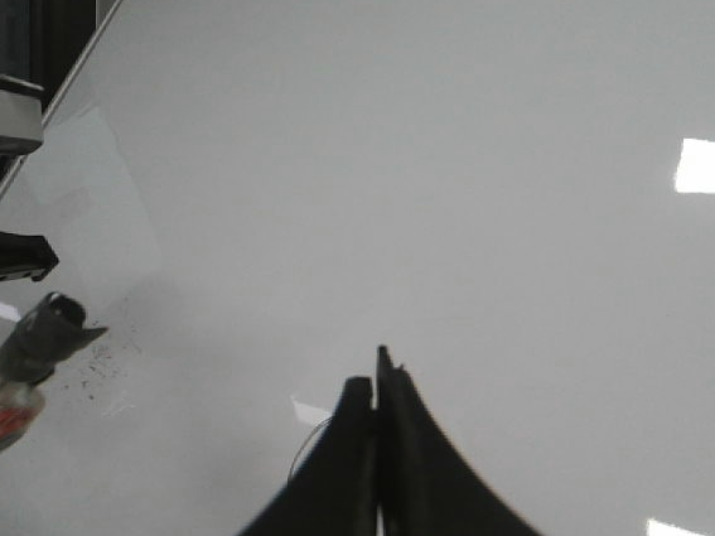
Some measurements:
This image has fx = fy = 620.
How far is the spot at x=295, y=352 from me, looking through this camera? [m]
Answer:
0.534
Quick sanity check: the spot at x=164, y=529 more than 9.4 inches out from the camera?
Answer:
yep
